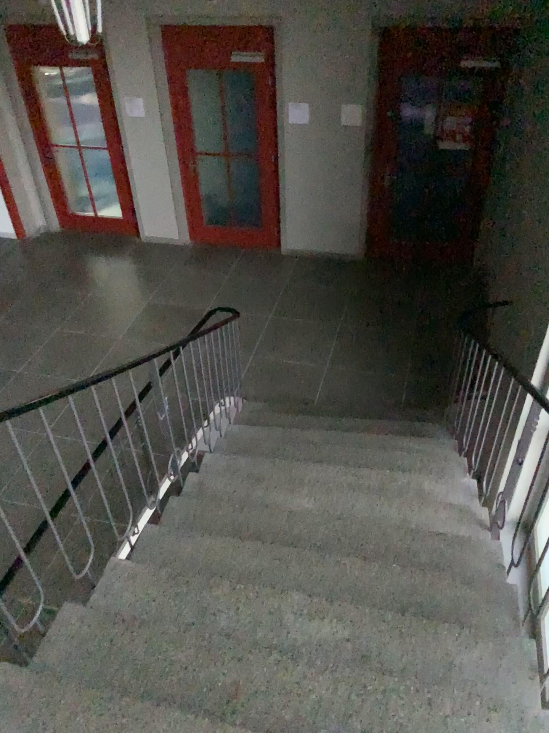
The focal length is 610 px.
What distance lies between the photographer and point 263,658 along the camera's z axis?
6.47 ft

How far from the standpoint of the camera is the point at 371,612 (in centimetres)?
224

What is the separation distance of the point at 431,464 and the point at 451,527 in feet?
2.77

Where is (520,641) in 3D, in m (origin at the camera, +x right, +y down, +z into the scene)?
(0.89, 1.02, 2.19)

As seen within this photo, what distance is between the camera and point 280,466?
3641 millimetres

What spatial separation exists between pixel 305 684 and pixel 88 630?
0.74m

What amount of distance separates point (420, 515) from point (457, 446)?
1135 mm

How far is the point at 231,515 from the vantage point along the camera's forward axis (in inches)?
117

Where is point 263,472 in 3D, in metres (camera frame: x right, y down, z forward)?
(-0.06, 0.66, 3.54)

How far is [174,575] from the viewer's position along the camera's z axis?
7.91 feet

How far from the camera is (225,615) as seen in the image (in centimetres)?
219

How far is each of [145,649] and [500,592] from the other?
4.63ft

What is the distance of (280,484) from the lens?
3.38 meters

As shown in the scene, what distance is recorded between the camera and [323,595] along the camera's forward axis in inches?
91.7

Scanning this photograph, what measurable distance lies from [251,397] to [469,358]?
66.9 inches

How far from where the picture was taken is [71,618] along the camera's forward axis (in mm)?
2076

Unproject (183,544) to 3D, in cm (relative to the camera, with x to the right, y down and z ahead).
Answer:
(-40, 81, 266)
